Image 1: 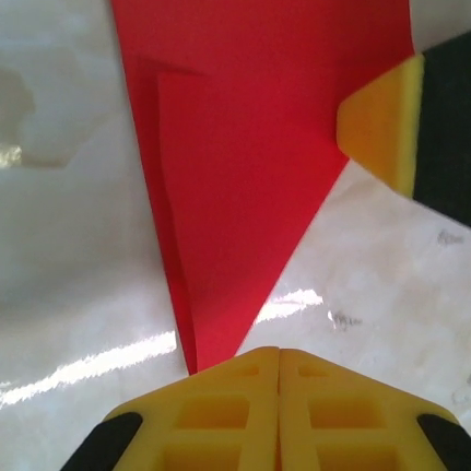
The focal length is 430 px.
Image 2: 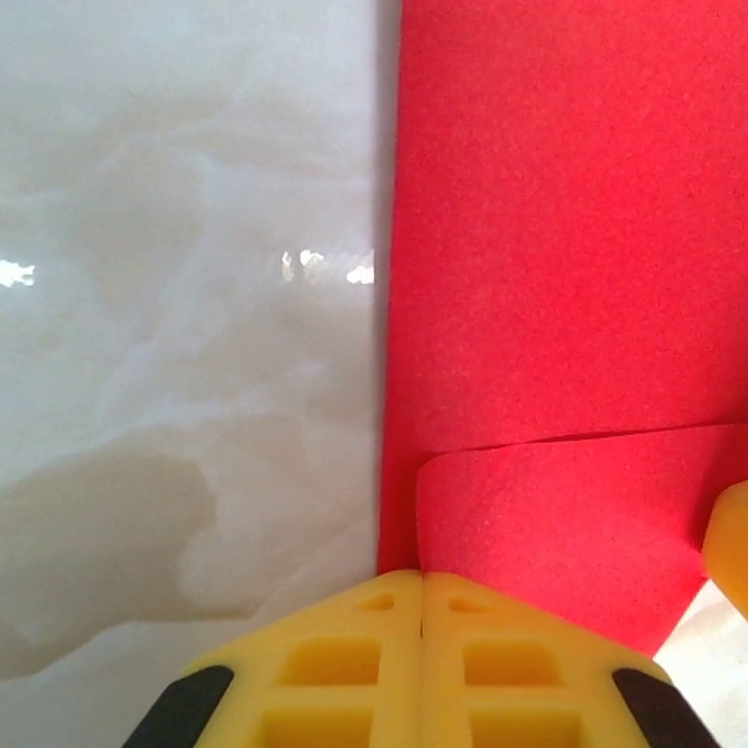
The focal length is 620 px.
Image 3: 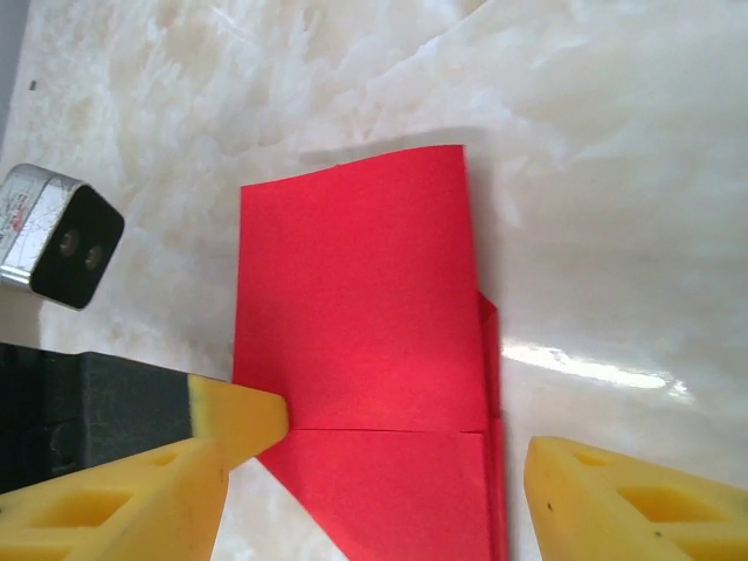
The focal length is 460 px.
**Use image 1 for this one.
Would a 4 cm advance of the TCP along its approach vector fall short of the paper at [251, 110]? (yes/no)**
Yes

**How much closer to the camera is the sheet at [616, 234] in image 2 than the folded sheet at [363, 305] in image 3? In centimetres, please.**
7.6 cm

